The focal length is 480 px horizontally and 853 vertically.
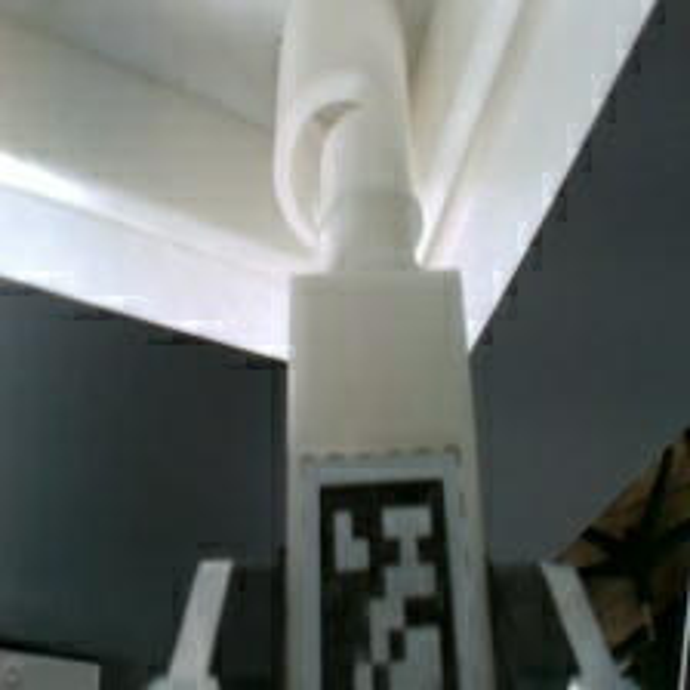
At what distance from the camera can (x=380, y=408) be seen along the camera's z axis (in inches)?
2.96

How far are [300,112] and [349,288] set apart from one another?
0.127 feet

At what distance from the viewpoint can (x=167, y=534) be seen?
260 mm

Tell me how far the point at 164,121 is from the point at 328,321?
0.240 feet

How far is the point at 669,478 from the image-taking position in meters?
1.642

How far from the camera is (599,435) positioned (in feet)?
0.751

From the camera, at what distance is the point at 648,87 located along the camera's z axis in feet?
0.463

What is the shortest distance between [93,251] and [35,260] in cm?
1.5

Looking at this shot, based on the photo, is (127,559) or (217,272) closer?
(217,272)

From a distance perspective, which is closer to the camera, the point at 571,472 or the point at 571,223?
the point at 571,223

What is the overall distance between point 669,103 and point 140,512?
244 mm

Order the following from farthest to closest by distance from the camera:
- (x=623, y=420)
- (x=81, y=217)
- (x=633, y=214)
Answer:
(x=623, y=420) > (x=633, y=214) > (x=81, y=217)

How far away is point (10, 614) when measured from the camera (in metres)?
0.307

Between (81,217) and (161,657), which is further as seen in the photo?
(161,657)

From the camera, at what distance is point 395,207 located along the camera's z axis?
87mm

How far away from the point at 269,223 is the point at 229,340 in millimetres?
24

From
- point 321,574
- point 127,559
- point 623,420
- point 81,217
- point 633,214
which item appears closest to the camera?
point 321,574

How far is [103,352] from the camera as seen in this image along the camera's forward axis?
18.7 centimetres

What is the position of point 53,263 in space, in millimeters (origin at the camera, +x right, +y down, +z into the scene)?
(-74, -11, 122)

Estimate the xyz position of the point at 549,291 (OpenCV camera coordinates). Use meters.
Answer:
(0.074, -0.010, 0.181)

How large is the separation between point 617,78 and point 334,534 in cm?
11.9

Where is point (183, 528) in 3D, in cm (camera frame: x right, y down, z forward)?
(-8.8, 5.6, 25.8)

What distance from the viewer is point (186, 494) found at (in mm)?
240
